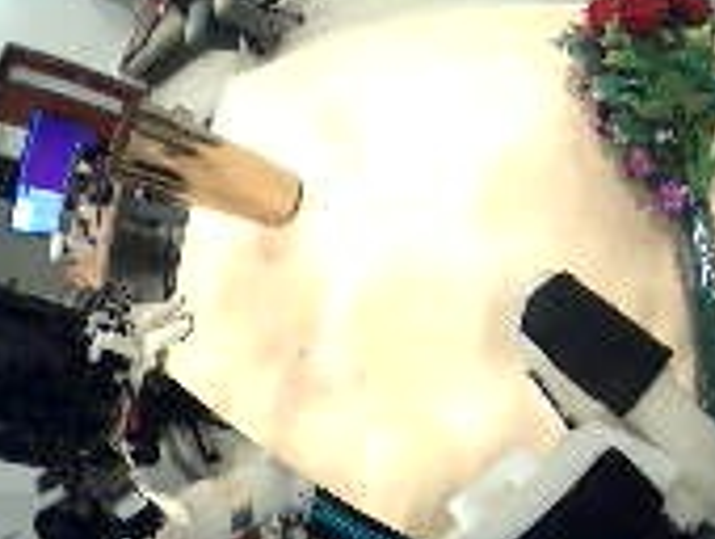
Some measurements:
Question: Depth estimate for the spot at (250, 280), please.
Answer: 58.9 centimeters

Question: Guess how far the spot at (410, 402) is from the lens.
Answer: 38.4 centimeters

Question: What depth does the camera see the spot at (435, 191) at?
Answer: 40.9 centimeters

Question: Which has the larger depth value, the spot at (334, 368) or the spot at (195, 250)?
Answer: The spot at (195, 250)

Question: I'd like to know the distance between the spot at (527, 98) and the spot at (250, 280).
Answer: 53.0 centimeters

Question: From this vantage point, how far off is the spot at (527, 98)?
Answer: 35.2 centimeters

